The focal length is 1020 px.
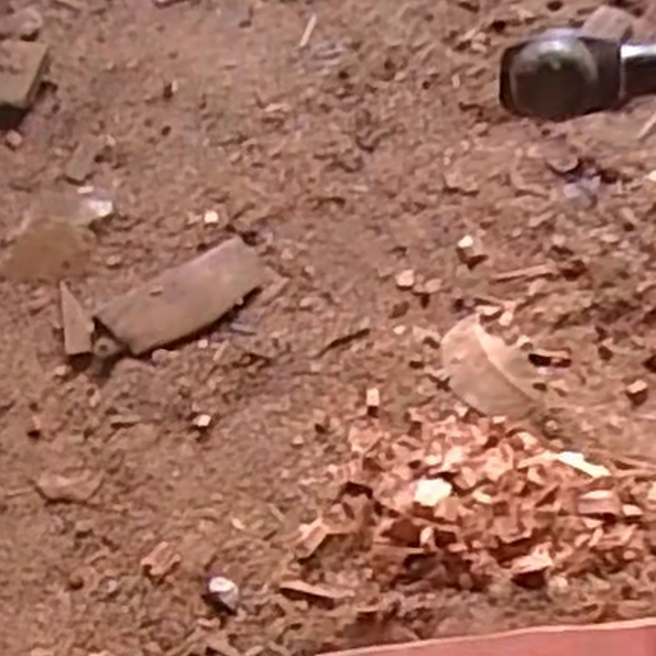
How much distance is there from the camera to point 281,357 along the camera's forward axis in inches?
22.01

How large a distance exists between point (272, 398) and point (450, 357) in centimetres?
10.0

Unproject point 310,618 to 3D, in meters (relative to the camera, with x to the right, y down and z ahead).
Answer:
(-0.009, 0.142, 0.493)

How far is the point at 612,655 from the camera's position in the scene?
448mm

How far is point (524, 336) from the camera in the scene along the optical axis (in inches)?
22.40

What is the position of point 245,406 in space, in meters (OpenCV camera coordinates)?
(-0.045, 0.042, 0.550)

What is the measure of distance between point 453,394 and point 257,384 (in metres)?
0.106

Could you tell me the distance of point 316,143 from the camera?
2.034ft

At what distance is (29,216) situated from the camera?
589mm

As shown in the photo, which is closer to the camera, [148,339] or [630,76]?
[630,76]

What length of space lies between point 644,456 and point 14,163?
1.310 ft

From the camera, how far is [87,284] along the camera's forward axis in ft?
1.902

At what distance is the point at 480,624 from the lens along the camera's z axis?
1.608 ft

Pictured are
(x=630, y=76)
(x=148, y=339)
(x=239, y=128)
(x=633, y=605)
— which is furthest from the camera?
(x=239, y=128)

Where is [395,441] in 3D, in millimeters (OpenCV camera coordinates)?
(35, 60, 540)

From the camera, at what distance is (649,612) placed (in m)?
0.488

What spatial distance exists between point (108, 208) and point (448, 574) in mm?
284

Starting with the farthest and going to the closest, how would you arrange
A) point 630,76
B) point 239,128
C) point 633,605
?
point 239,128
point 633,605
point 630,76

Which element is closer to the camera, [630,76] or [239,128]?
[630,76]

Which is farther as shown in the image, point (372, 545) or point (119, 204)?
point (119, 204)

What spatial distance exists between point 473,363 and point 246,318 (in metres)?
0.126

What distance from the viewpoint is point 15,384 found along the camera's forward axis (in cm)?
55.3

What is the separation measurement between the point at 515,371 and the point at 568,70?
264mm
